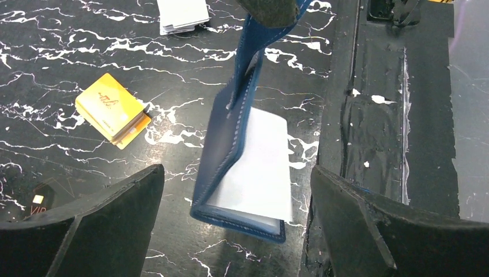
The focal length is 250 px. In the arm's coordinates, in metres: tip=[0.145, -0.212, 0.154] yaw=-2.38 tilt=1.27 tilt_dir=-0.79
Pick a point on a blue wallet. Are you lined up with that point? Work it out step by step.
Blue wallet: pixel (245, 80)
Going straight down, the gripper lands at: (235, 170)
Offset right in the picture: about 0.008 m
Offset up in the picture: about 0.031 m
Picture right, in the arm's axes = (cos(yaw), sin(yaw)) = (cos(-2.38), sin(-2.38)) = (-0.724, -0.690)
Picture up, in the arm's axes = (-sin(yaw), cos(yaw)) = (0.690, -0.724)
Move = offset right * picture right + offset up * picture up = 0.008 * (-0.724, -0.690) + 0.031 * (0.690, -0.724) = (0.016, -0.028) m
Target = tip + move = (0.145, -0.212) + (0.016, -0.028) = (0.161, -0.240) m
Length of the move = sqrt(0.016^2 + (-0.028)^2) = 0.032 m
Lined up (within 0.02 m)? 0.032 >= 0.02, so no
